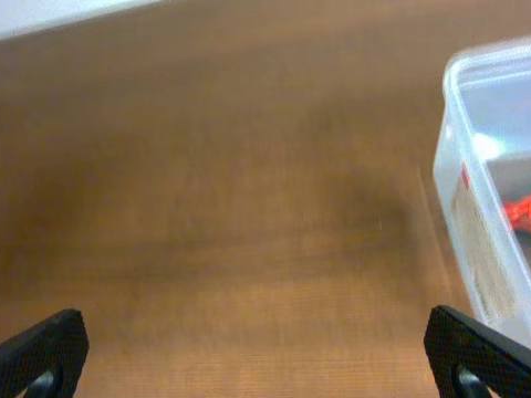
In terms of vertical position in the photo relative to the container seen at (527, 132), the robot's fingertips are further down.
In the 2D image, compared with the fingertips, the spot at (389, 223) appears higher.
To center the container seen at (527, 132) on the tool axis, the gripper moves 19cm to the right and 0cm up.
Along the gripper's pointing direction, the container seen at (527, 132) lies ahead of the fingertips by 18cm.
